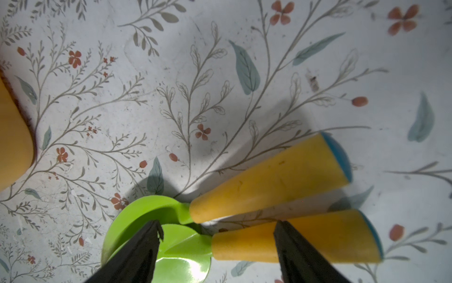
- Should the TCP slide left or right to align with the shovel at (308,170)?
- Right
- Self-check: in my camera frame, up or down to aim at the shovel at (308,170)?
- Up
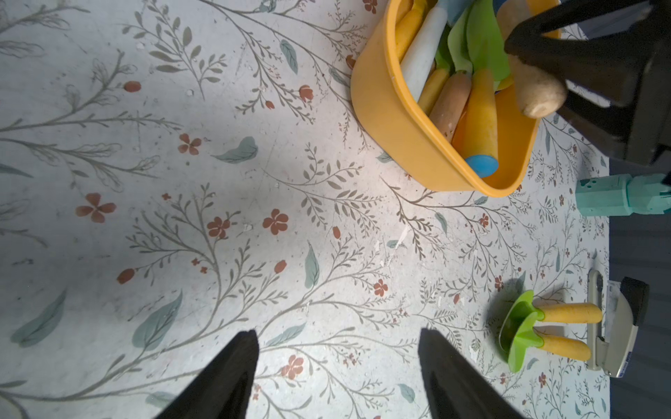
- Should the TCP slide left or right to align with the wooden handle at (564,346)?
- Right
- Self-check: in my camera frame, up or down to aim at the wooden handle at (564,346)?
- Down
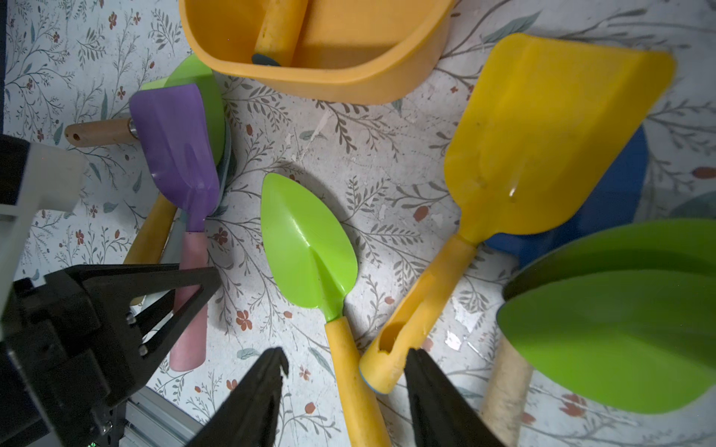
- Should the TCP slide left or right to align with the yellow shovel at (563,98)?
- Right
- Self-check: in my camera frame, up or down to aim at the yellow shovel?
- Up
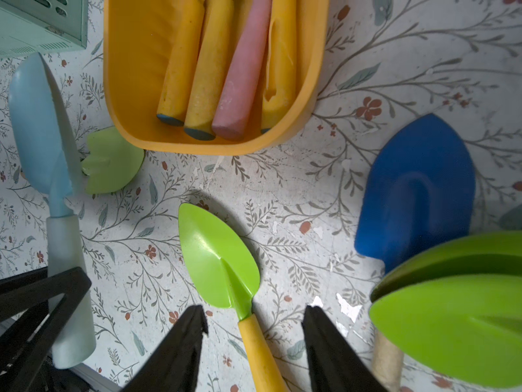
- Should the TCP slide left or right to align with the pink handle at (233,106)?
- Left
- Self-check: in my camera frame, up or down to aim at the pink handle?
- Up
